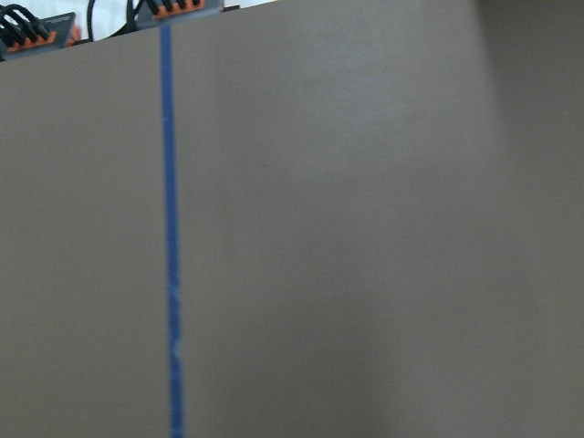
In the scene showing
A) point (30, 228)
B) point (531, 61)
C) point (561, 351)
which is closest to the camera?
point (561, 351)

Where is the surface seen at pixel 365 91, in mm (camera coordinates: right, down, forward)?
(55, -96, 323)

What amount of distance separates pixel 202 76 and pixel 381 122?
151mm

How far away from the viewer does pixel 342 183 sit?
1.030 ft

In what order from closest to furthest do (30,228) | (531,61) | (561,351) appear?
(561,351) < (531,61) < (30,228)

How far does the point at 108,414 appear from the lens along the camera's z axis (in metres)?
0.313

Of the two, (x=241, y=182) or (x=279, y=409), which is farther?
(x=241, y=182)

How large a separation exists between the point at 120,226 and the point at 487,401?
11.57 inches

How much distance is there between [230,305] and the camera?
0.312 metres

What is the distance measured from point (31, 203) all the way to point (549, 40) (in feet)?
1.396

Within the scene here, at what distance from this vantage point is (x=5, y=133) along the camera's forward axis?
36.8cm

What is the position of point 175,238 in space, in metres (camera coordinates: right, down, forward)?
(-0.091, 0.016, 0.327)

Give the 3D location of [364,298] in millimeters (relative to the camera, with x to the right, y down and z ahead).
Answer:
(50, 57, 298)

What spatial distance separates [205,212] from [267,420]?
15.7 centimetres

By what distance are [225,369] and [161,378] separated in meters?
0.049

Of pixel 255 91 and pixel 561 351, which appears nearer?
pixel 561 351

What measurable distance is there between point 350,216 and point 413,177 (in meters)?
0.054

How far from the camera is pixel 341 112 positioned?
323 mm

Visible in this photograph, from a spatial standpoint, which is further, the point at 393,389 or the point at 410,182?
the point at 410,182

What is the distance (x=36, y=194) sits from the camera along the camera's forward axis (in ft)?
1.157

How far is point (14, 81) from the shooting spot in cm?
37.6

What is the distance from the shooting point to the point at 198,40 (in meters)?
0.353

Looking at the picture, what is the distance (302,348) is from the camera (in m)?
0.299
